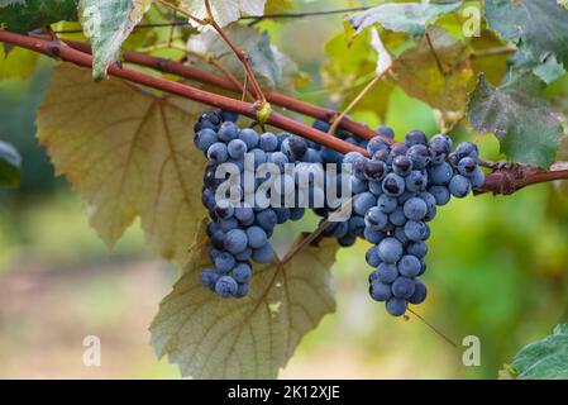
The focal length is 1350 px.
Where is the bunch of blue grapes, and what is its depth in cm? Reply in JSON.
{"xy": [238, 217], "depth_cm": 77.6}
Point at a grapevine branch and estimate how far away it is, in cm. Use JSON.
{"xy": [232, 87], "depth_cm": 85.6}
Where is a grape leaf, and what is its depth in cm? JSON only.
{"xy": [125, 158], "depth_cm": 93.5}
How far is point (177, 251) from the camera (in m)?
0.936
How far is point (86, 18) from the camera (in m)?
0.748
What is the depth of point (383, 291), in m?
0.762
